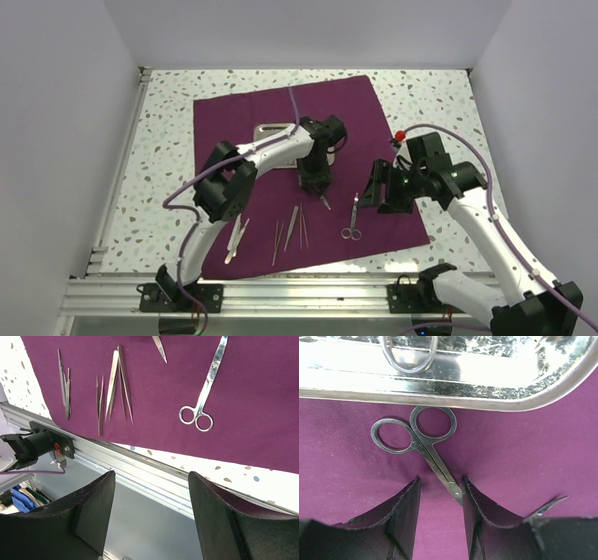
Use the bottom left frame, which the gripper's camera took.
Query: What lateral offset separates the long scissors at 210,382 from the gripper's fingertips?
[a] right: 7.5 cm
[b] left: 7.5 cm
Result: [a] right: 7.5 cm
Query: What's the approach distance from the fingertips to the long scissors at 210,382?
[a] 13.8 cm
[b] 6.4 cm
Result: [a] 13.8 cm
